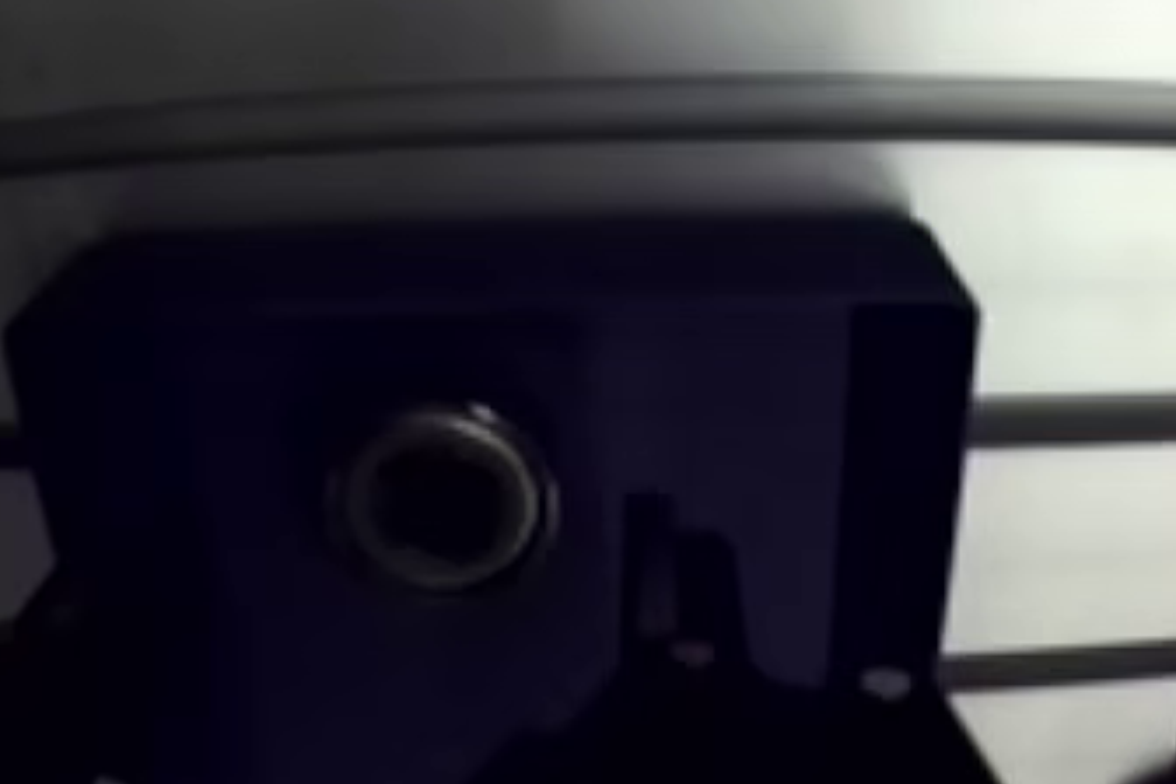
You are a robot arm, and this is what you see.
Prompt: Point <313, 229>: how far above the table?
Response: Its height is 0.0 cm.

